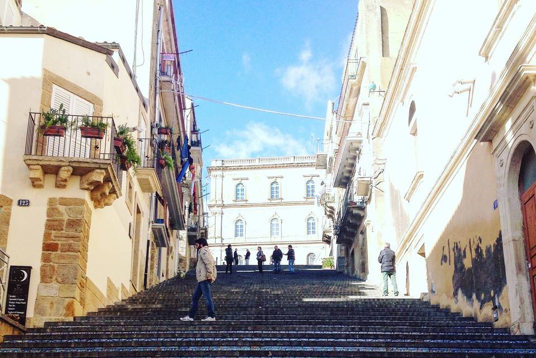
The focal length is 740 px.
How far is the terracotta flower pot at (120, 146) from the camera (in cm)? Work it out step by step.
Edge pixels: (117, 137), (121, 155)
True size ≈ 37.9 cm
Apparent size = √((121 - 117)² + (155 - 137)²) = 18 px
Depth = focal length · true size / apparent size = 740 · 37.9 / 18 = 1558.1 cm
